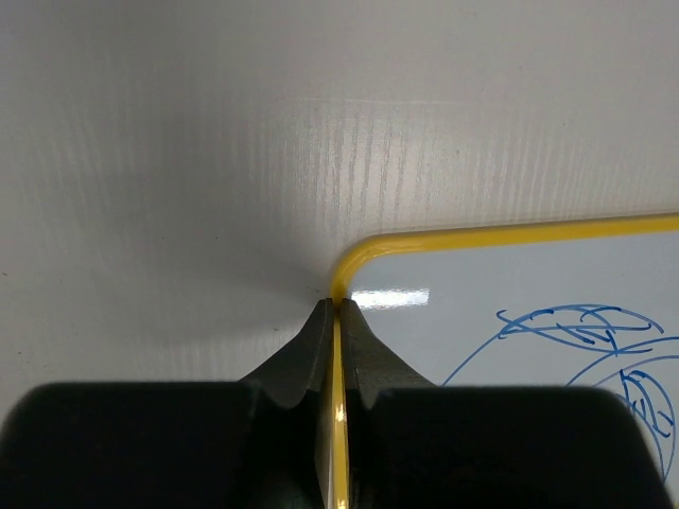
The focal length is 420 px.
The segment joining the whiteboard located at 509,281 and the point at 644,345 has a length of nine centimetres.
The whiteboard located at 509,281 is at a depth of seventeen centimetres.
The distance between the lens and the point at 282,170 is fourteen centimetres.
